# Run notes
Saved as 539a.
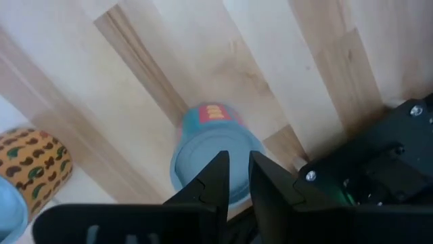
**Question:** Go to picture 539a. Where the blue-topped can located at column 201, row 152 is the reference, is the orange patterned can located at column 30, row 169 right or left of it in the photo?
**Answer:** left

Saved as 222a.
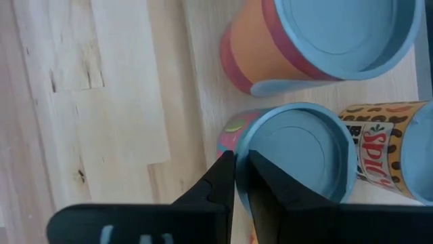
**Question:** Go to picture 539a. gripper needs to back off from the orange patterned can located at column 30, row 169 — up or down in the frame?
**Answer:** up

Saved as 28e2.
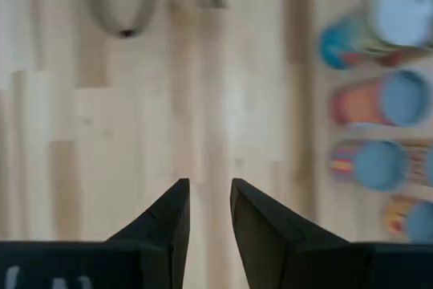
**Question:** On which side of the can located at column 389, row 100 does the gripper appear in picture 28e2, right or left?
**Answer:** left

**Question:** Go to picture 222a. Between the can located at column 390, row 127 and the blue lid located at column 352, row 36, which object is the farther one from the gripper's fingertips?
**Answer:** can

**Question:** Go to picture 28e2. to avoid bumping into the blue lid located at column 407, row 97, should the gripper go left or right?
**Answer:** left

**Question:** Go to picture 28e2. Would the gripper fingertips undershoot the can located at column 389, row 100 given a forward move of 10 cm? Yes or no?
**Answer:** yes

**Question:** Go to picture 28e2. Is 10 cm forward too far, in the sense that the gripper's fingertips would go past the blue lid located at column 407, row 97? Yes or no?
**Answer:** no

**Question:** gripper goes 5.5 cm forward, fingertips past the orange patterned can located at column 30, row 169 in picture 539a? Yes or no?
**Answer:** yes

